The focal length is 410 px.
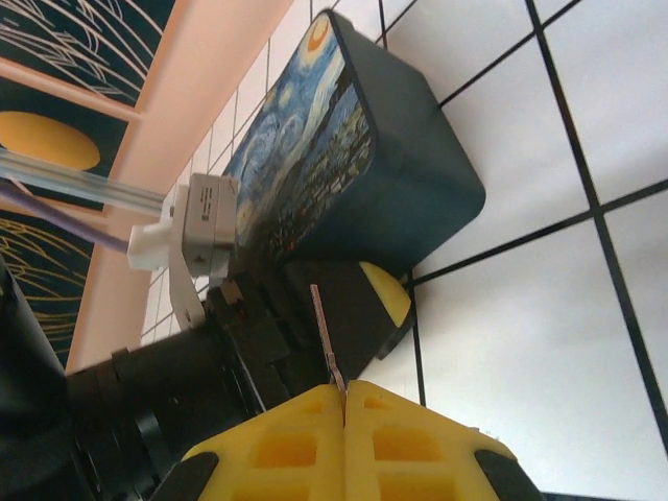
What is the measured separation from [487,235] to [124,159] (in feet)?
2.690

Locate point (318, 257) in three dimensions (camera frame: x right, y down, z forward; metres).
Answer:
(-0.007, 0.001, 0.197)

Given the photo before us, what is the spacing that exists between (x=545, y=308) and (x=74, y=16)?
0.666 metres

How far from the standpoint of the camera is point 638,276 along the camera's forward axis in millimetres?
142

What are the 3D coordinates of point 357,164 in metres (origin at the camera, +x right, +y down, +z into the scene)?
(0.010, -0.036, 0.165)

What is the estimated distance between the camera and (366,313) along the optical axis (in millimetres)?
184

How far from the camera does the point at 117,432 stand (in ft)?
0.456

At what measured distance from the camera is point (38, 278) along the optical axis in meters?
0.785

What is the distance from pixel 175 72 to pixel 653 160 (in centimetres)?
64.2

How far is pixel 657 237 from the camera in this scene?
0.459 ft

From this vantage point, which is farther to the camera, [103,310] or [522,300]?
[103,310]

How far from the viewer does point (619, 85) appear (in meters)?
0.161

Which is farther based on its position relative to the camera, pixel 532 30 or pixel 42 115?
pixel 42 115

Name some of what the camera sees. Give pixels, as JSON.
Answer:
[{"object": "thin silvery metal key", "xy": [323, 329]}]

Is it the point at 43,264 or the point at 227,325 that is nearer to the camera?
the point at 227,325

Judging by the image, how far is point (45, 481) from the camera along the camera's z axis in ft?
0.413

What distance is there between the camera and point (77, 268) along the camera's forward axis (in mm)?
828

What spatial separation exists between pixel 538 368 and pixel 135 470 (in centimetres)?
15.3
